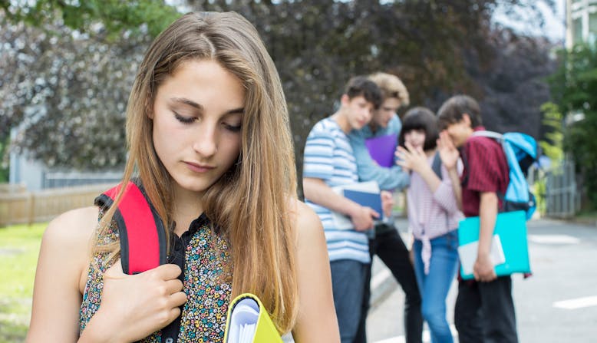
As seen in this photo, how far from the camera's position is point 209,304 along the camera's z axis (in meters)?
1.58

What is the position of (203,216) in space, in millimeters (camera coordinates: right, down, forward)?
(-222, 104, 1666)

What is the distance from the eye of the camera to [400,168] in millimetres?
5043

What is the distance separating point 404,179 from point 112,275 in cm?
359

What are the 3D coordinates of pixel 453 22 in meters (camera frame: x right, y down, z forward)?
(2.92, -2.81, 13.45)

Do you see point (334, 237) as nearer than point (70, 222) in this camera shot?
No

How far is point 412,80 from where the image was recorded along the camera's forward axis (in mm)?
13633

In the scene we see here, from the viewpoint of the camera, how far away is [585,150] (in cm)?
2164

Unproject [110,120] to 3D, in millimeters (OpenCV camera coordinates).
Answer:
(-4180, -1124, 15797)

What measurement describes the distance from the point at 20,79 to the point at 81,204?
17.7 ft

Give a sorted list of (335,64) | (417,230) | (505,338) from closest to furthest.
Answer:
(505,338)
(417,230)
(335,64)

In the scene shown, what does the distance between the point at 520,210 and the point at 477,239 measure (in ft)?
1.00

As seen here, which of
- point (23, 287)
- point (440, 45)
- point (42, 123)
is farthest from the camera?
point (42, 123)

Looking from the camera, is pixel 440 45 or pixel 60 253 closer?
pixel 60 253

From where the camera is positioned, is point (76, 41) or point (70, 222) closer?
point (70, 222)

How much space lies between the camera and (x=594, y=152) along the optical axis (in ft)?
70.3

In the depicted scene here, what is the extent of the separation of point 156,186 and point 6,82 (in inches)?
644

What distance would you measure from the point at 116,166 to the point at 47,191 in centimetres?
210

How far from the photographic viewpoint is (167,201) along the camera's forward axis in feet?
5.49

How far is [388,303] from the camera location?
8.47m

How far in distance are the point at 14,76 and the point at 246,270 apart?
16296mm

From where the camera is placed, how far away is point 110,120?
51.7 ft

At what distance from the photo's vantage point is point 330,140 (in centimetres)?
422
